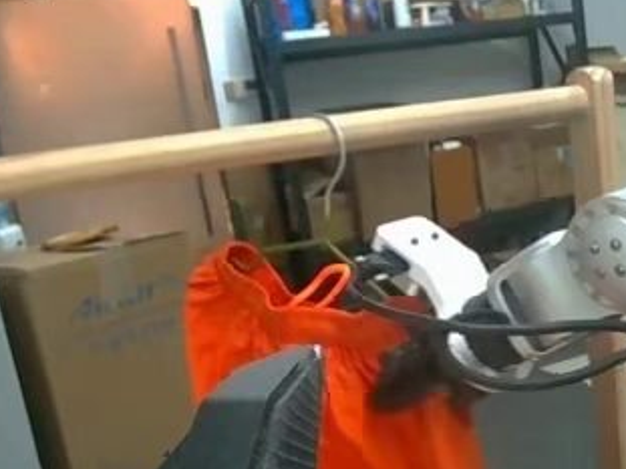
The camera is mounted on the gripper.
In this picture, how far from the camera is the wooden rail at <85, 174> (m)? approximately 0.567 meters
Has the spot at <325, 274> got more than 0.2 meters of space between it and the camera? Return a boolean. true
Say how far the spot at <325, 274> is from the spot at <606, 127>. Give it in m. approximately 0.262 meters
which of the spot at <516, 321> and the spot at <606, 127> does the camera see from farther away the spot at <606, 127>
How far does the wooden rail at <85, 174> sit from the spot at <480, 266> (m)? approximately 0.283 meters
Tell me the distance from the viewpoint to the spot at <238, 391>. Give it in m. approximately 0.085 meters
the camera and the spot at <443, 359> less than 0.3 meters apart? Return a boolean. false
